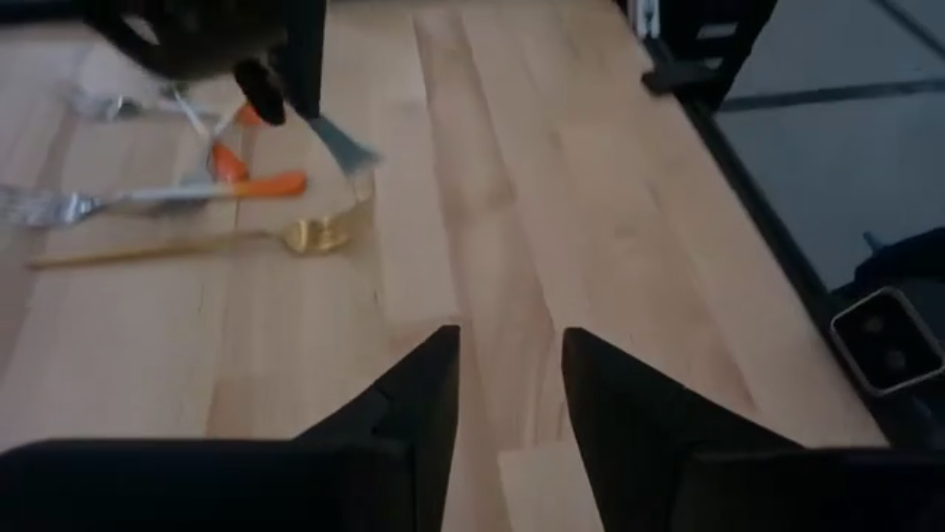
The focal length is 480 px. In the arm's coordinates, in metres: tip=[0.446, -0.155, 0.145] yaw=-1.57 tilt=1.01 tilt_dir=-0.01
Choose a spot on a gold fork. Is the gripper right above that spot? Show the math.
Gold fork: pixel (207, 243)
Where the gripper would land: (494, 499)
Gap right in the picture ≈ -0.178 m
Gap up in the picture ≈ 0.144 m
Picture right, in the arm's axes = (cos(yaw), sin(yaw)) = (cos(-1.57), sin(-1.57)) = (0.001, -1.000)
Picture up, in the arm's axes = (-sin(yaw), cos(yaw)) = (1.000, 0.001)
Move = gap right * picture right + gap up * picture up = -0.178 * (0.001, -1.000) + 0.144 * (1.000, 0.001) = (0.144, 0.178) m
Target = tip + move = (0.446, -0.155) + (0.144, 0.178) = (0.590, 0.023) m
Distance to move = sqrt(0.144^2 + 0.178^2) = 0.229 m
Lined up (within 0.02 m)? 0.229 >= 0.02, so no
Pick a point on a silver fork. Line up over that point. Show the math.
Silver fork: pixel (61, 206)
Where the gripper would land: (494, 499)
Gap right in the picture ≈ -0.284 m
Gap up in the picture ≈ 0.173 m
Picture right, in the arm's axes = (cos(yaw), sin(yaw)) = (cos(-1.57), sin(-1.57)) = (0.001, -1.000)
Picture up, in the arm's axes = (-sin(yaw), cos(yaw)) = (1.000, 0.001)
Move = gap right * picture right + gap up * picture up = -0.284 * (0.001, -1.000) + 0.173 * (1.000, 0.001) = (0.173, 0.284) m
Target = tip + move = (0.446, -0.155) + (0.173, 0.284) = (0.619, 0.129) m
Distance to move = sqrt(0.173^2 + 0.284^2) = 0.333 m
Lined up already (within 0.02 m)? 0.333 >= 0.02, so no
